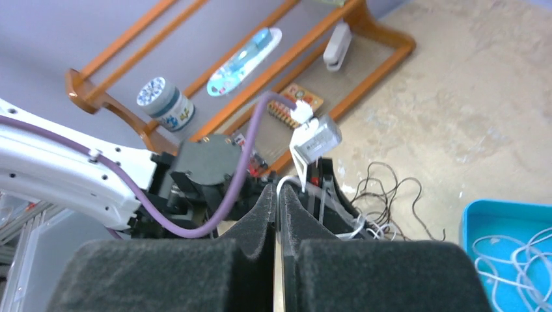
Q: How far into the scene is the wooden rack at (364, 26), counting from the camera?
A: 59.7cm
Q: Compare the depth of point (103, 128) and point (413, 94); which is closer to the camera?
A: Point (413, 94)
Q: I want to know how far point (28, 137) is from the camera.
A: 26.4cm
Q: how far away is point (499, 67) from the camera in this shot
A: 46.2cm
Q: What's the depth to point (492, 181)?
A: 38.3cm
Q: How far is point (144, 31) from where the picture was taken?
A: 42.5cm
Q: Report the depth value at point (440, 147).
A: 43.8cm
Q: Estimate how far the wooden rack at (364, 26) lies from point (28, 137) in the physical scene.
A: 59.5cm
